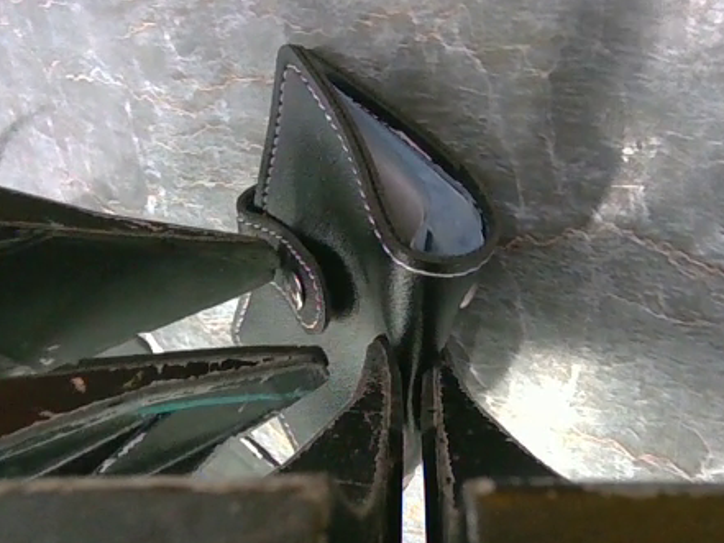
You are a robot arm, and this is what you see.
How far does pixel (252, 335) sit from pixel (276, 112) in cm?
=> Best guess: 7.2 cm.
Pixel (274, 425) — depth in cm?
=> 25.0 cm from the camera.
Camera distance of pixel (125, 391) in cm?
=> Close to 11.6 cm.
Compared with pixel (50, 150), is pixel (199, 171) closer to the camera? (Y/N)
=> Y
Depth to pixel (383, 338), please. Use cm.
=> Roughly 12.9 cm.
